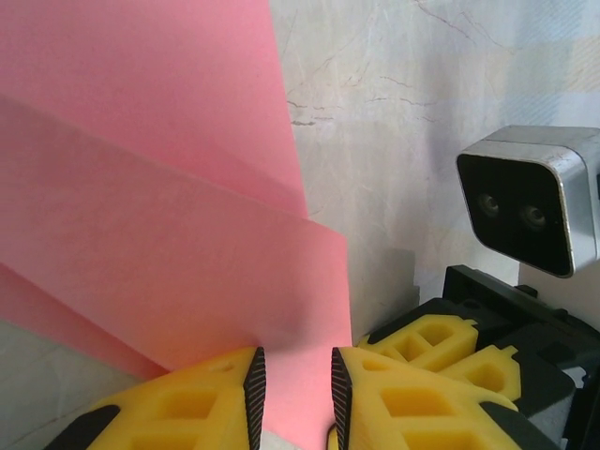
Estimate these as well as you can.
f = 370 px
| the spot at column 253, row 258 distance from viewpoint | 9.2 cm |
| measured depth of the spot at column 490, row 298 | 14.8 cm |
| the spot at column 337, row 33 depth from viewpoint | 9.9 cm |
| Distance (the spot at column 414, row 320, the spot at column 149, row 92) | 12.3 cm |
